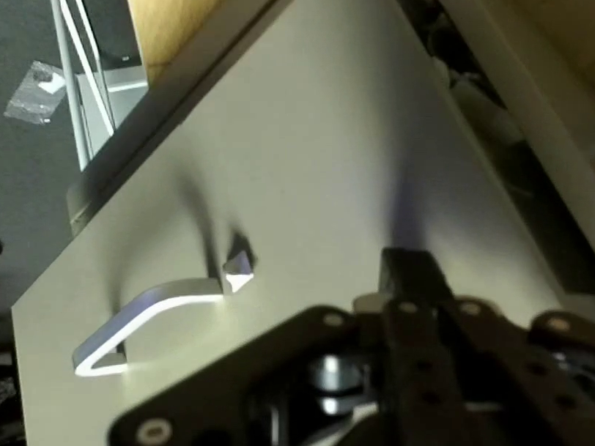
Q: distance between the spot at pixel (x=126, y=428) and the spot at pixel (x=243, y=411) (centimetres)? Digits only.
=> 1.9
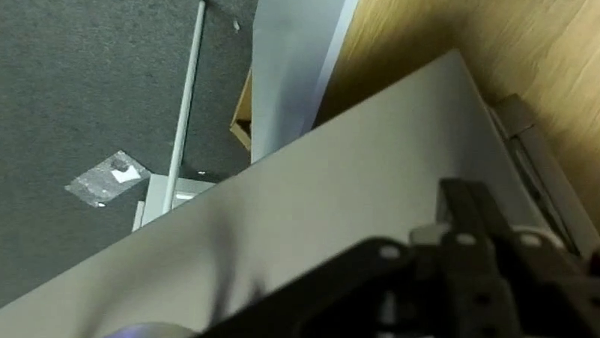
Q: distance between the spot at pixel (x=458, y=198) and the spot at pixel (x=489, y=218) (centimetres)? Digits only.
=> 1.3
